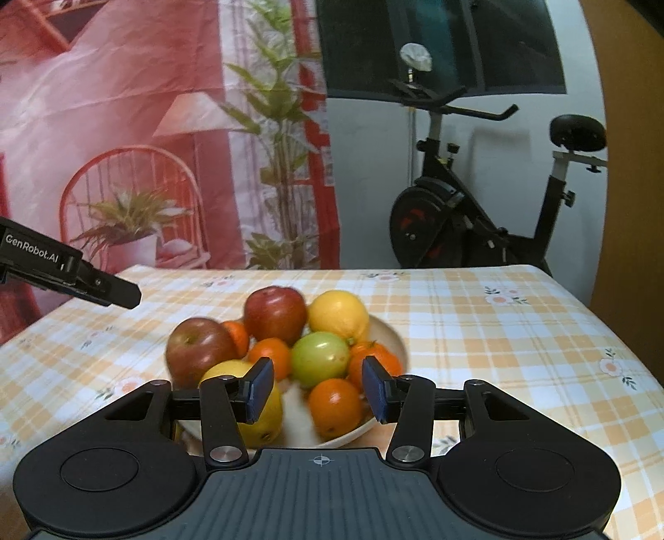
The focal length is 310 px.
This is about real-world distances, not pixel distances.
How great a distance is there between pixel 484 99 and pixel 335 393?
1.47 m

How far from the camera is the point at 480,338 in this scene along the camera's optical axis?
27.8 centimetres

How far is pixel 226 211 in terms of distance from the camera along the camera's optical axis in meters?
0.86

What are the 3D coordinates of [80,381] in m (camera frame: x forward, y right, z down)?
(0.261, -0.267, 0.101)

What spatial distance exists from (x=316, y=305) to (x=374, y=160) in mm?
1413

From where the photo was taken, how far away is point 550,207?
0.76 m

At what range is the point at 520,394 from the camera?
19.6 centimetres

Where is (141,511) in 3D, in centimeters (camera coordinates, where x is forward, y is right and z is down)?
(3.6, -3.0, 3.7)

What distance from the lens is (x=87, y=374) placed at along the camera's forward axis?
275mm

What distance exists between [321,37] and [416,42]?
584 mm

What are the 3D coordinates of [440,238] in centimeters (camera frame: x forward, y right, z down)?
(123.6, 51.9, -22.5)

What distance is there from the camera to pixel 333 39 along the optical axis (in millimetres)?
1318

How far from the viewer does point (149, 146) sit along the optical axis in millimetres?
653

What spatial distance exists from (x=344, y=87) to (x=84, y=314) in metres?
1.61

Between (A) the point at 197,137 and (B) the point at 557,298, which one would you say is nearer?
(B) the point at 557,298

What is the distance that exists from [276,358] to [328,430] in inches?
3.05

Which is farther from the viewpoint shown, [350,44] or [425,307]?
[350,44]

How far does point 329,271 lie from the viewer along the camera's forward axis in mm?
505

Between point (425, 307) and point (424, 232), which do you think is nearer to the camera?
point (425, 307)

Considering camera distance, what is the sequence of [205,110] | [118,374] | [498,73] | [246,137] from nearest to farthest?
[118,374], [205,110], [246,137], [498,73]

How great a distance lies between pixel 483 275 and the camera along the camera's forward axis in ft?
1.39

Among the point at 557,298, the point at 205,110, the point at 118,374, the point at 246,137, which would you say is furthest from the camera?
the point at 246,137

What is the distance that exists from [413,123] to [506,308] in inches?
60.34
